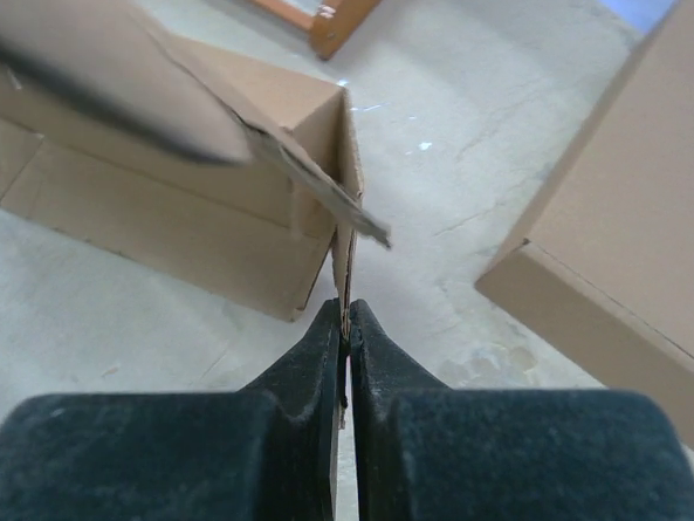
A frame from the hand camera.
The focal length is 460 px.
Quick one: depth of the spot at pixel 0,130? I need it in cm. Reply in plain English.
Answer:
Looks like 24.9 cm.
depth of the spot at pixel 246,484
I need it in cm. Reply in plain English.
Answer:
It's 3.4 cm away.
Camera-to-spot at pixel 323,53 range? I need it in cm. Reply in plain English.
Answer:
About 30.3 cm.
How far off is the spot at pixel 314,509 from whoever took this picture? I need it in cm. Reply in plain English.
Answer:
Close to 6.9 cm.
How much distance separates the camera from the spot at pixel 527,150? I need it in cm. Reply in plain English.
Answer:
Its depth is about 31.0 cm.
